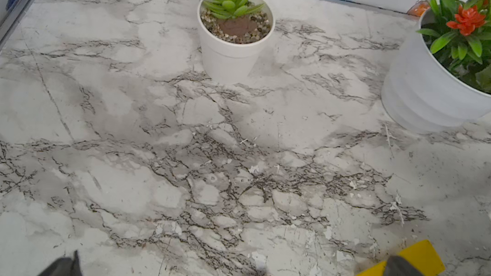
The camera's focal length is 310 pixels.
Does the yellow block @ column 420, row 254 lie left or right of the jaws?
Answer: Right
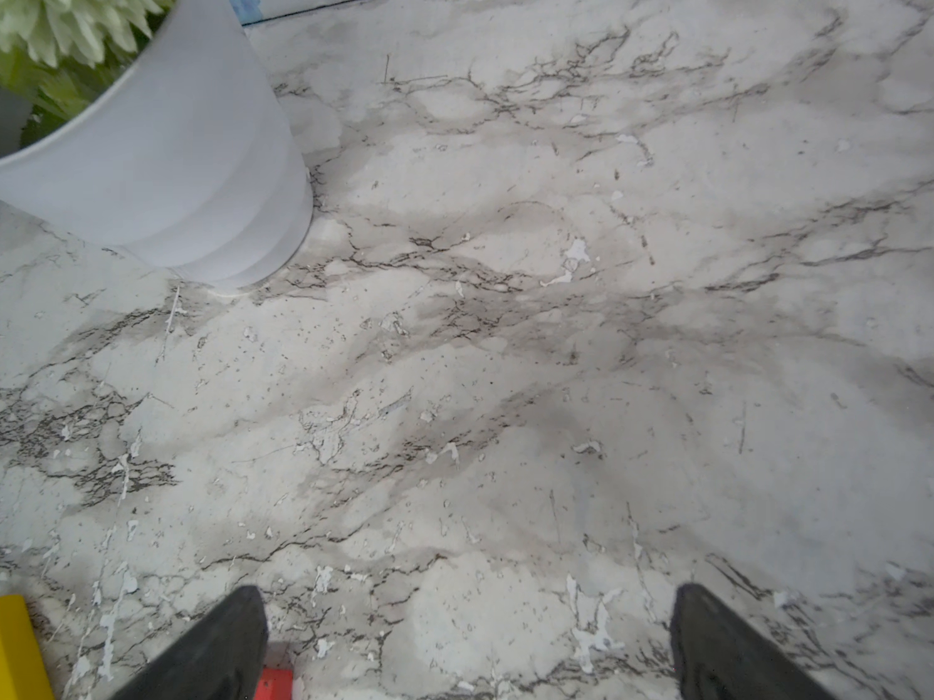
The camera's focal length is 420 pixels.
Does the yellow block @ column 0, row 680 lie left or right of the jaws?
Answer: Left
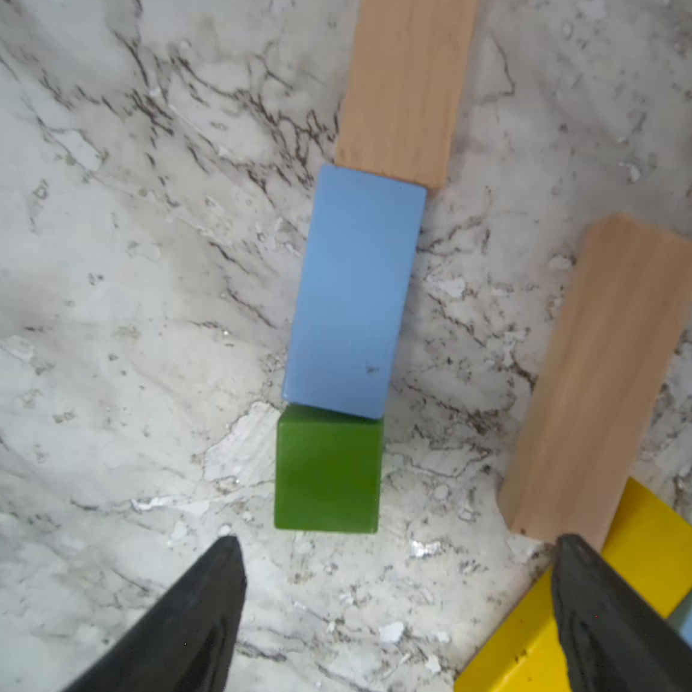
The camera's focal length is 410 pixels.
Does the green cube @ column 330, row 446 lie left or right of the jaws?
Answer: Left
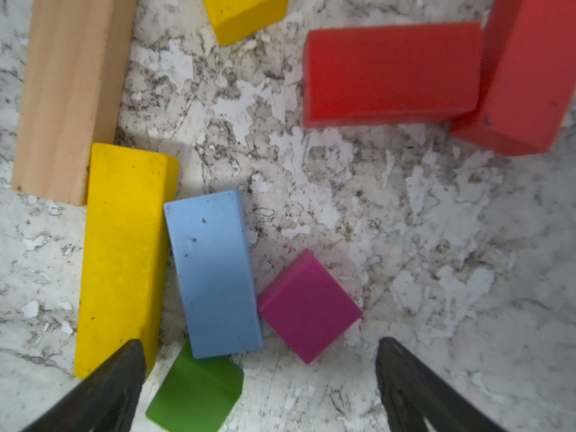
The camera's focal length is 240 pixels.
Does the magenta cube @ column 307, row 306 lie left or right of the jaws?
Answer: Right
